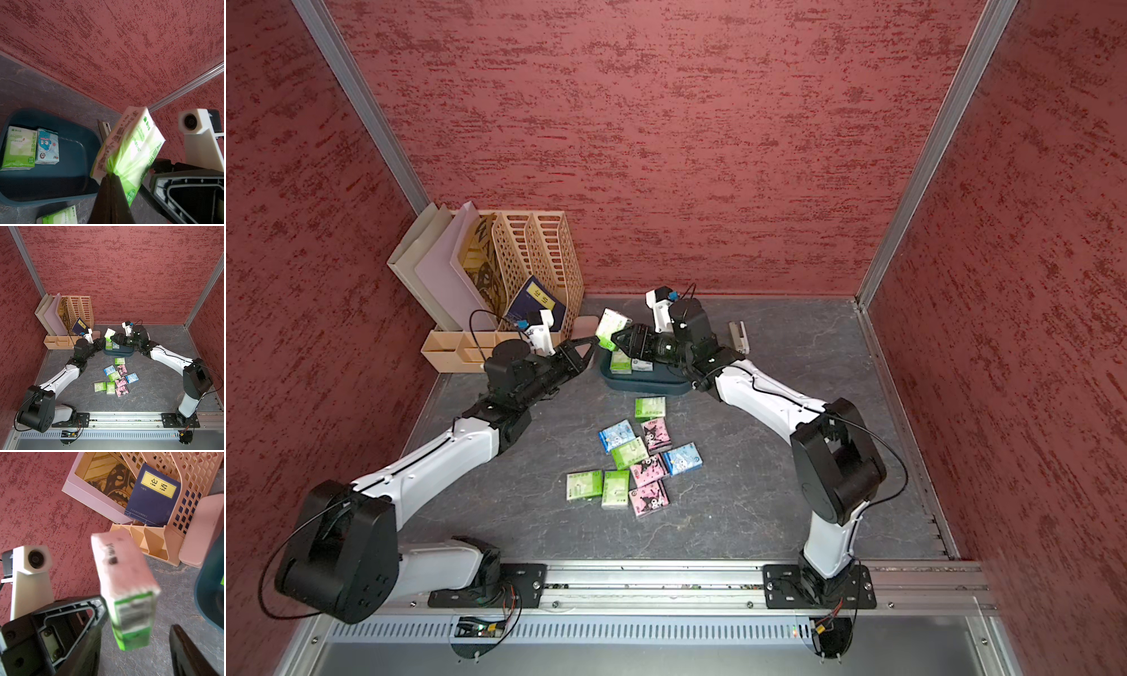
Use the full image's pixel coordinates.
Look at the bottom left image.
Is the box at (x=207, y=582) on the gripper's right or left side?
right
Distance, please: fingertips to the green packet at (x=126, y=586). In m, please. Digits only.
0.043
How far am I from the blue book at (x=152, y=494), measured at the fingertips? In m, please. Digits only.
0.355
